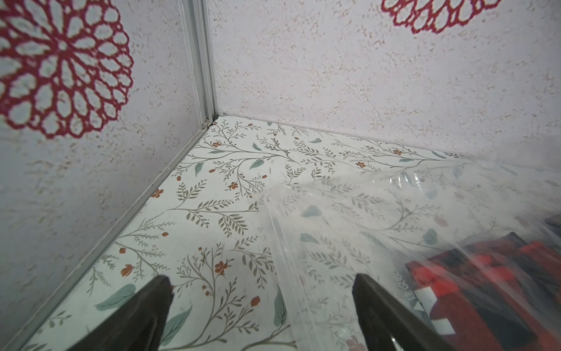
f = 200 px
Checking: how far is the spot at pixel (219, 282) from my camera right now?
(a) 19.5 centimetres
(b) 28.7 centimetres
(a) 19.5 centimetres
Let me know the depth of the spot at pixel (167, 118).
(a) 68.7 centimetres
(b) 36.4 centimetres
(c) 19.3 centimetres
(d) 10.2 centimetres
(b) 36.4 centimetres
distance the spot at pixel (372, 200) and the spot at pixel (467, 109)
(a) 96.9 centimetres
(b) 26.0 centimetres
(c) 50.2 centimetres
(b) 26.0 centimetres
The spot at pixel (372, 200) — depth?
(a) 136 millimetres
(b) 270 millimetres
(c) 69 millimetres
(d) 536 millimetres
(b) 270 millimetres
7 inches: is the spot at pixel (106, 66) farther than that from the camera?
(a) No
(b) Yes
(b) Yes
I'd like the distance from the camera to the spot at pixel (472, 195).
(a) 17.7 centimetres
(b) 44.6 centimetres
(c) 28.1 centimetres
(c) 28.1 centimetres
